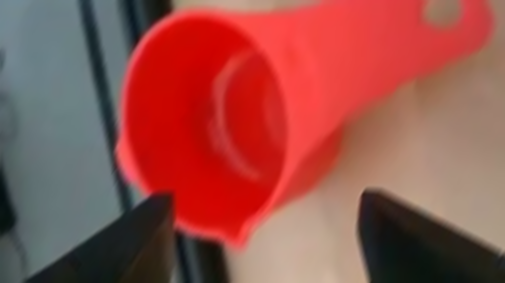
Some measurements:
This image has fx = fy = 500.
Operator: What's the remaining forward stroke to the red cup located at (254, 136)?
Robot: 4.2 in
